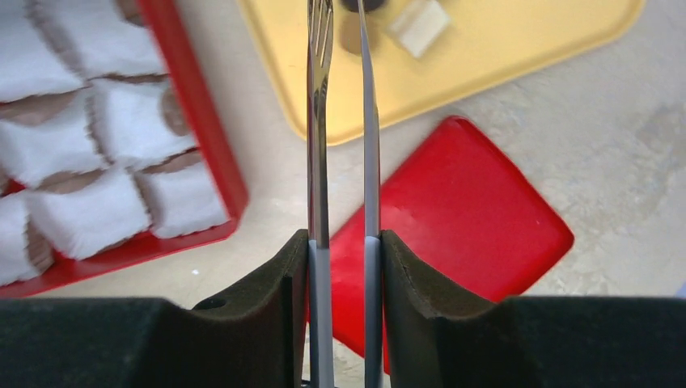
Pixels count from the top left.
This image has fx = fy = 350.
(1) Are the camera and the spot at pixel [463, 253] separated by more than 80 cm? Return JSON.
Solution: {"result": false}
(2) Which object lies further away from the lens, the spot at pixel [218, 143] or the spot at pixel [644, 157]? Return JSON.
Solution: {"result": "spot at pixel [644, 157]"}
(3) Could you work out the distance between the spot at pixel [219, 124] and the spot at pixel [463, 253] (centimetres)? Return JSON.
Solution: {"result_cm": 26.1}
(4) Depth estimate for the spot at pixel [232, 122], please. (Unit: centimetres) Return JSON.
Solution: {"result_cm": 29.1}
